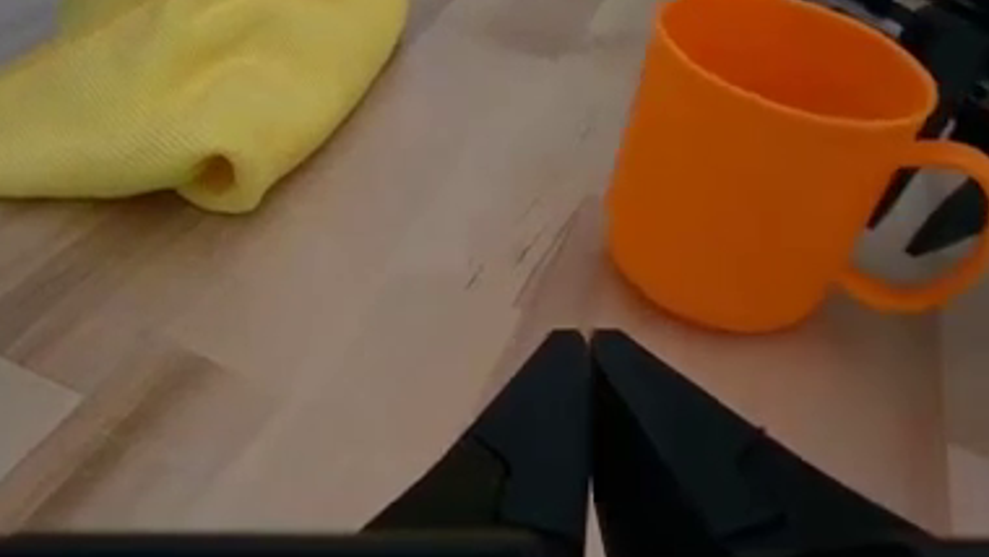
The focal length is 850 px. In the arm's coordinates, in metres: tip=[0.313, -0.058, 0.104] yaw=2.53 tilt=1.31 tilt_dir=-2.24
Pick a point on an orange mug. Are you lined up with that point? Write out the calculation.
Orange mug: at (714, 178)
Where the gripper would land if lowered straight down: below the picture
Gap right in the picture ≈ 0.059 m
Gap up in the picture ≈ 0.137 m
Picture right, in the arm's axes = (cos(yaw), sin(yaw)) = (cos(2.53), sin(2.53)) = (-0.819, 0.574)
Picture up, in the arm's axes = (-sin(yaw), cos(yaw)) = (-0.574, -0.819)
Move = gap right × picture right + gap up × picture up = 0.059 × (-0.819, 0.574) + 0.137 × (-0.574, -0.819) = (-0.127, -0.078) m
Goal = tip + move = (0.313, -0.058) + (-0.127, -0.078) = (0.186, -0.136) m
Length of the move = √((-0.127)² + (-0.078)²) = 0.149 m
Lined up (within 0.02 m)? 0.149 ≥ 0.02, so no
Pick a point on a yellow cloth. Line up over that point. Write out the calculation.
Yellow cloth: at (217, 53)
Where the gripper would land if lowered straight down: below the picture
Gap right in the picture ≈ -0.110 m
Gap up in the picture ≈ 0.220 m
Picture right, in the arm's axes = (cos(yaw), sin(yaw)) = (cos(2.53), sin(2.53)) = (-0.819, 0.574)
Picture up, in the arm's axes = (-sin(yaw), cos(yaw)) = (-0.574, -0.819)
Move = gap right × picture right + gap up × picture up = -0.110 × (-0.819, 0.574) + 0.220 × (-0.574, -0.819) = (-0.036, -0.243) m
Goal = tip + move = (0.313, -0.058) + (-0.036, -0.243) = (0.277, -0.301) m
Length of the move = √((-0.036)² + (-0.243)²) = 0.246 m
Lined up before moving (within 0.02 m)? 0.246 ≥ 0.02, so no
